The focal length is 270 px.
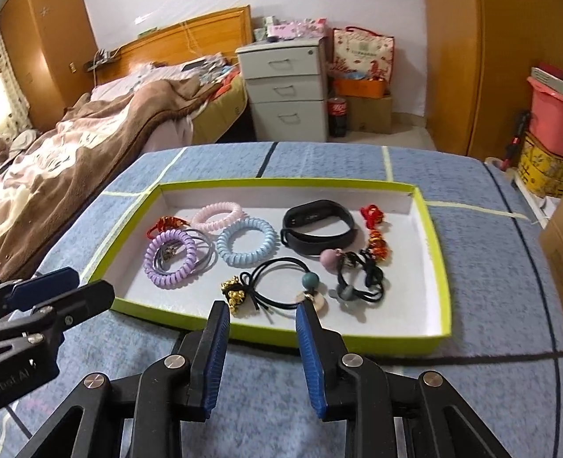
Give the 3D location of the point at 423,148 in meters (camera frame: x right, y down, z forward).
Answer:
(0.803, -0.457, 1.336)

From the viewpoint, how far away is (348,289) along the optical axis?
7.16 inches

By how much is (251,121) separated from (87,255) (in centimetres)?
130.6

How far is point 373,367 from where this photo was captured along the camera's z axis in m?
0.073

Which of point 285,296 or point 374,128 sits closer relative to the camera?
point 285,296

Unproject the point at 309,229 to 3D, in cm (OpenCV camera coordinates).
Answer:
(2.5, 0.0, 25.0)

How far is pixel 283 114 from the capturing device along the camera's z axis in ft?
4.283

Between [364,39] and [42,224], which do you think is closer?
[42,224]

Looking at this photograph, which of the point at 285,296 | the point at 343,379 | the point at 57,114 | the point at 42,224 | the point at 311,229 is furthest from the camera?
the point at 57,114

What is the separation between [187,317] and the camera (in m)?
0.163

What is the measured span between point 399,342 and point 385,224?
0.426 ft

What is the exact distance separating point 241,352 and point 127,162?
661 millimetres

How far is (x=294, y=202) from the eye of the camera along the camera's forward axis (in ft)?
0.887

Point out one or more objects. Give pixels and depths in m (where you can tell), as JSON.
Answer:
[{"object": "brown blanket", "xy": [87, 152], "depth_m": 0.652}, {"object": "shallow green-rimmed tray", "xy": [416, 276], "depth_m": 0.198}, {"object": "purple coil band", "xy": [169, 264]}, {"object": "black wristband", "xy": [317, 228]}, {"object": "light blue coil band", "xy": [246, 240]}]

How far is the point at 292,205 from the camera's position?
0.895ft

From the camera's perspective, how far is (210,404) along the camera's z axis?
0.215ft

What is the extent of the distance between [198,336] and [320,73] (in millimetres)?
1290

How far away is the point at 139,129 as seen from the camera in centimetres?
68.1
